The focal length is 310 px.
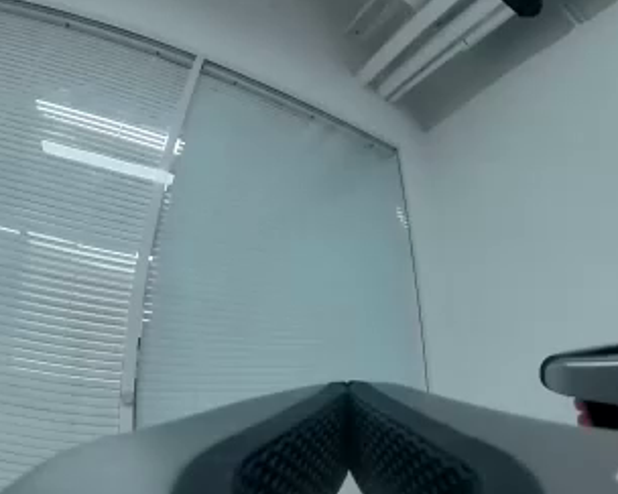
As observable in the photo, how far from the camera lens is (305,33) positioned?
1.524 metres

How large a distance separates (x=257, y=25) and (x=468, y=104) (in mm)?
1317

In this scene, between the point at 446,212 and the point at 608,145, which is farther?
the point at 446,212

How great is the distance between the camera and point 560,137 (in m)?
1.097

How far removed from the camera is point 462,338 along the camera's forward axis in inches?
49.92

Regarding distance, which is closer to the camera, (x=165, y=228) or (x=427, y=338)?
(x=165, y=228)

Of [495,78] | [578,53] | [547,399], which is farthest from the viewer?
[495,78]

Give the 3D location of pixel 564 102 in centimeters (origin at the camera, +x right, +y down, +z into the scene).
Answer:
(123.4, -72.0, 110.4)

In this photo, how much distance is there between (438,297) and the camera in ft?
4.610

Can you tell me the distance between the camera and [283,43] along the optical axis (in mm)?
1389

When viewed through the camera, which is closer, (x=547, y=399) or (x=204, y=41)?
(x=547, y=399)

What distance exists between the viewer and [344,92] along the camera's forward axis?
5.030ft

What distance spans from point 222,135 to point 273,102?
32.8cm

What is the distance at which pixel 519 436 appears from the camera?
5.9 centimetres

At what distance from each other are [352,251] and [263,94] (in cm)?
77.1

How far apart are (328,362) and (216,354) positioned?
37.7 centimetres

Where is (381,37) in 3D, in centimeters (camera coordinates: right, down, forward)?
(46.1, -146.1, 182.8)

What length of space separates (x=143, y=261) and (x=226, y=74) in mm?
816

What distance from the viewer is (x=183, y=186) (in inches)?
37.53

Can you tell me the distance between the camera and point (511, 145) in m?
1.321

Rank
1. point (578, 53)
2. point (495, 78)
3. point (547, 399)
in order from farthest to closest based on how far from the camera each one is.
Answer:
point (495, 78)
point (578, 53)
point (547, 399)

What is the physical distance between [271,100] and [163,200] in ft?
2.202

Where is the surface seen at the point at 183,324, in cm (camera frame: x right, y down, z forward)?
(-34.8, 21.3, 82.9)
